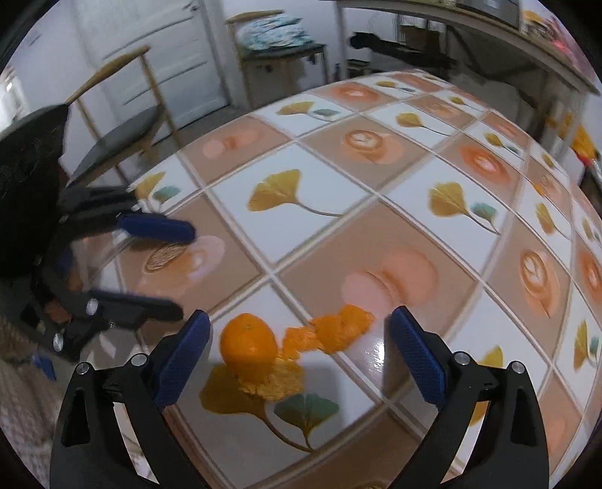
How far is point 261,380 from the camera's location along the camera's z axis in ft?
0.356

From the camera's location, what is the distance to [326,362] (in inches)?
4.41

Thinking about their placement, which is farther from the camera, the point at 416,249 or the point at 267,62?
the point at 267,62

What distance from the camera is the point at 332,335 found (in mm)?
120

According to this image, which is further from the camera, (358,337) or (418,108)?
(418,108)

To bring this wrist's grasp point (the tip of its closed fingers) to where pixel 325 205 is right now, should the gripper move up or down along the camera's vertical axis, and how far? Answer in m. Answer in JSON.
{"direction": "up", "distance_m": 0.068}

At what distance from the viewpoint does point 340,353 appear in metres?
0.114

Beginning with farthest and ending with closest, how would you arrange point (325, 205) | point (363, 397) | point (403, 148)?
1. point (403, 148)
2. point (325, 205)
3. point (363, 397)

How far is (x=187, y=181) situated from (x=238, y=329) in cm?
15.3

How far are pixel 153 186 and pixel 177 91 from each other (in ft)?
5.252

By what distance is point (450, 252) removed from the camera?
0.137m

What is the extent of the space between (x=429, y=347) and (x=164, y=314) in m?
0.128

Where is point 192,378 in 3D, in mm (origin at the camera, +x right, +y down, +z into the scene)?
(-63, 77, 111)

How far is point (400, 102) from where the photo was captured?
0.875 feet

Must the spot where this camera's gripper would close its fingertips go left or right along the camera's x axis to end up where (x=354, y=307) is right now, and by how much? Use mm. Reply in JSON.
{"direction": "right", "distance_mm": 31}

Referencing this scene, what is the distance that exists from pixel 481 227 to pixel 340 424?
0.173m

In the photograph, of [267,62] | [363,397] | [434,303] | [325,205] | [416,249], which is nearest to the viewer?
[363,397]

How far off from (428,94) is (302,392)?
454 millimetres

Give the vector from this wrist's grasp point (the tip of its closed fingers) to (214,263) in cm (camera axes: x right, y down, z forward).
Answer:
(-5.9, -2.6, 2.3)

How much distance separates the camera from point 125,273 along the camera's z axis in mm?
153

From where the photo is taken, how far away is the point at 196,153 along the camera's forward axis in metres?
0.221

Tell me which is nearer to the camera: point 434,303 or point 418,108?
point 434,303

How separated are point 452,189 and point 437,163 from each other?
3.8 cm

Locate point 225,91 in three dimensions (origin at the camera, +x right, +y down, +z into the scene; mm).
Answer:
(-554, -1200, 1409)

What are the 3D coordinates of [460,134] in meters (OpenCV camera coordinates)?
(0.210, -0.148, 0.219)

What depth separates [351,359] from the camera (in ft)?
0.364

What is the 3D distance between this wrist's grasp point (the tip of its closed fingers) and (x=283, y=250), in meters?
0.043
